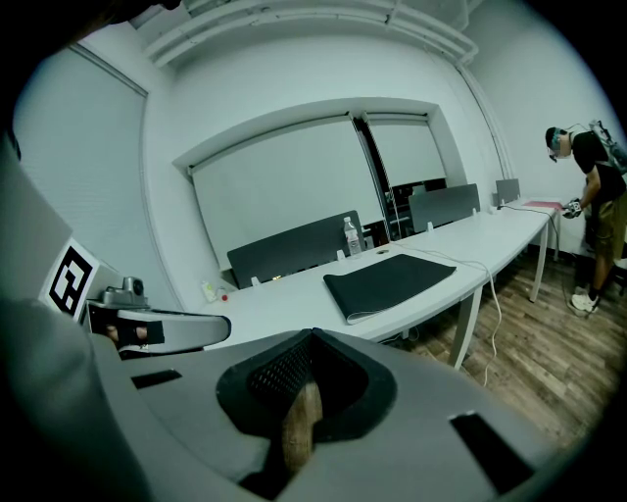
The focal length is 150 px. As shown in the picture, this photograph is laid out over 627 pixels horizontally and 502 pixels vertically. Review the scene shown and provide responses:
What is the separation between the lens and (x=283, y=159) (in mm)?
888

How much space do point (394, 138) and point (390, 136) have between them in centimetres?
3.8

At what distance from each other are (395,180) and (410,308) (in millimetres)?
1097

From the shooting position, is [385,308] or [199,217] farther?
[199,217]

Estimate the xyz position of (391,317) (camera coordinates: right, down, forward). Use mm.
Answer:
(182, 145, 302)

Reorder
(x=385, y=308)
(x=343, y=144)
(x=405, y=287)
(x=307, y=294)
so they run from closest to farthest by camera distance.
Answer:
1. (x=385, y=308)
2. (x=405, y=287)
3. (x=307, y=294)
4. (x=343, y=144)

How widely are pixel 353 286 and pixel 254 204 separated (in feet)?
2.689

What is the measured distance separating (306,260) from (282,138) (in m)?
0.848

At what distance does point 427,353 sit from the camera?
0.688 m

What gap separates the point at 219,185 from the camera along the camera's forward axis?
89.0 cm

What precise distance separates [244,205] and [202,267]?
505mm

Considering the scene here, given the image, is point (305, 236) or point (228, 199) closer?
point (305, 236)

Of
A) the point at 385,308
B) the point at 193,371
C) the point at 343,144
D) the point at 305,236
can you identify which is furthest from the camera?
the point at 343,144

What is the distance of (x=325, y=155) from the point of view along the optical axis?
0.900 metres

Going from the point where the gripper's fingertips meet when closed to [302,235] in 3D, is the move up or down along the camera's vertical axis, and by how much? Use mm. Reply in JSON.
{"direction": "up", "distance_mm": 153}

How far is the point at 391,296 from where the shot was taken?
0.364m

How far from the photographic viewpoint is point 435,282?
34.1 centimetres

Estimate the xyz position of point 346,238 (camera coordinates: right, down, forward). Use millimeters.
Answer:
(192, -86, 818)

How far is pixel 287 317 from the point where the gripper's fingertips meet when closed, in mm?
368

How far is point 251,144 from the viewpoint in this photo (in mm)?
855

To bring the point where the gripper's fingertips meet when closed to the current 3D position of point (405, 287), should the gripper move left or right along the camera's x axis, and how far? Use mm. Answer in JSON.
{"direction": "right", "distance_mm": 274}

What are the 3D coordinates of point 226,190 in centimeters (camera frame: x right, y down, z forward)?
(-59.0, -43.9, 90.1)

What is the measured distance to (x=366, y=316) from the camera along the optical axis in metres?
0.326

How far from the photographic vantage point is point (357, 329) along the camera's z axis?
30.4 cm

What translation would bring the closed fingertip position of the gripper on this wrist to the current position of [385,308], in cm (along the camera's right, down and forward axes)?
(18.5, 7.9, 22.1)

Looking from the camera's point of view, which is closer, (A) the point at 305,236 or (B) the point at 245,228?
(A) the point at 305,236

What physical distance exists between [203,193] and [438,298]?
1361 mm
